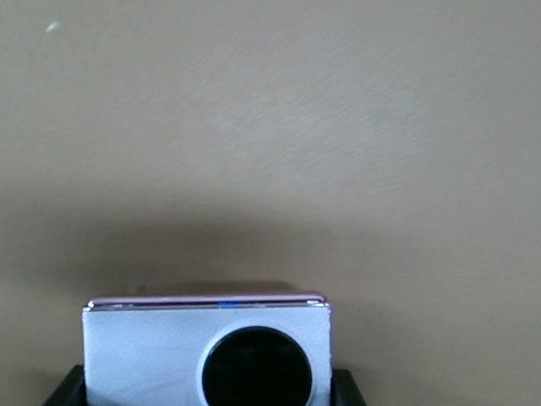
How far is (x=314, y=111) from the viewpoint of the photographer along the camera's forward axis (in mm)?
161

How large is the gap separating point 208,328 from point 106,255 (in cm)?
5.5

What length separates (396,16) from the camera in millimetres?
161

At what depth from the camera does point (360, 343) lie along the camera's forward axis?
6.57 inches

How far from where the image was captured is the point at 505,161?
16.7 cm

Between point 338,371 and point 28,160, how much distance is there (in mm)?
129

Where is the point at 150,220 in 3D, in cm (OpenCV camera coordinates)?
(-4.3, 0.6, 15.9)

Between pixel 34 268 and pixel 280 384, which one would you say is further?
pixel 34 268

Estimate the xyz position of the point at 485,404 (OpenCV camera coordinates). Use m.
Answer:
(0.080, 0.075, 0.171)

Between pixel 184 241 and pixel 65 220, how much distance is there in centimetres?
4.3

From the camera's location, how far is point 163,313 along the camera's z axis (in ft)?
0.416

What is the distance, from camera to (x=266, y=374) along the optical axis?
0.126 m

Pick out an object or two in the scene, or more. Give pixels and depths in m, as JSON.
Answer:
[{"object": "lilac phone", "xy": [208, 382], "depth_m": 0.125}]

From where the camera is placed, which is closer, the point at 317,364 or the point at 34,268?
the point at 317,364

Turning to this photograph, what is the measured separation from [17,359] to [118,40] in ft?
0.398

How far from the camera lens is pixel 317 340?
130 millimetres

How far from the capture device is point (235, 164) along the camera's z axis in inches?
6.31
